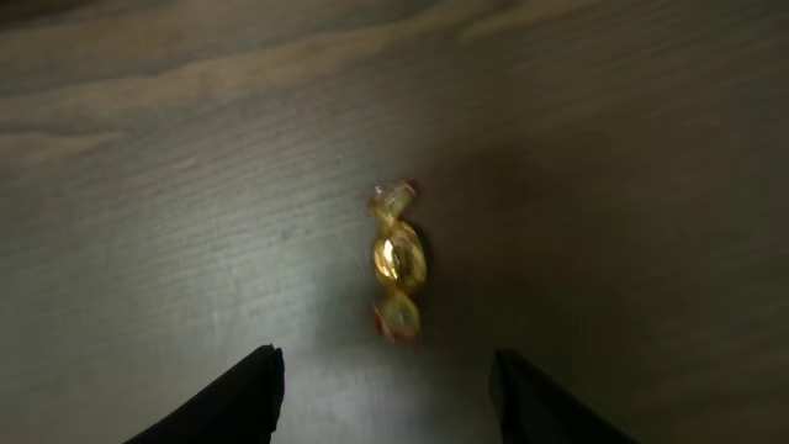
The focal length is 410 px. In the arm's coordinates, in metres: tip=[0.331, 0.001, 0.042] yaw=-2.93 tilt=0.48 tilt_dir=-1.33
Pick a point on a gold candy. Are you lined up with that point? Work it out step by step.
Gold candy: at (397, 259)
Going straight down, the gripper lands at: (396, 308)
Gap right in the picture ≈ 0.000 m
Gap up in the picture ≈ 0.017 m
Picture right, in the arm's axes = (cos(yaw), sin(yaw)) = (cos(-2.93), sin(-2.93)) = (-0.978, -0.210)
Picture up, in the arm's axes = (-sin(yaw), cos(yaw)) = (0.210, -0.978)
Move = gap right × picture right + gap up × picture up = 0.000 × (-0.978, -0.210) + 0.017 × (0.210, -0.978) = (0.004, -0.017) m
Goal = tip + move = (0.331, 0.001) + (0.004, -0.017) = (0.335, -0.016) m
Distance to move = √(0.004² + (-0.017)²) = 0.017 m
Lined up (within 0.02 m)? 0.017 < 0.02, so yes
